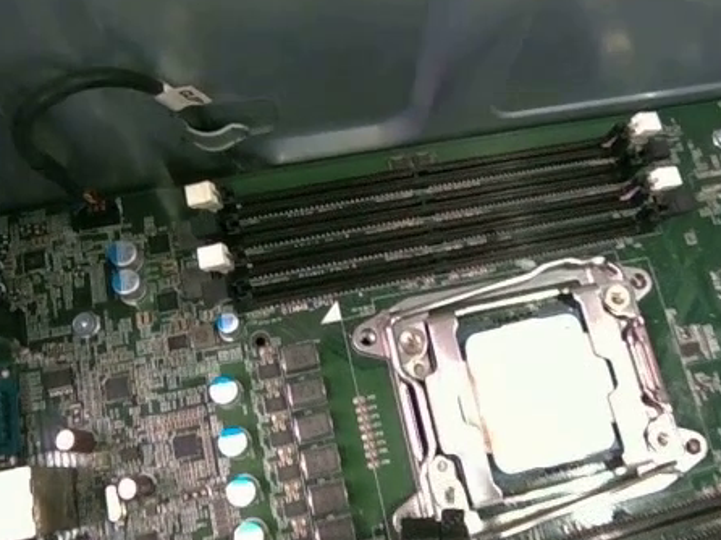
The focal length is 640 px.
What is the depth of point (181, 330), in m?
0.194
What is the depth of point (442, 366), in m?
0.195
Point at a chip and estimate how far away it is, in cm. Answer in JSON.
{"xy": [307, 392], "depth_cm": 18.7}
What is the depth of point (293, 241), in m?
0.206
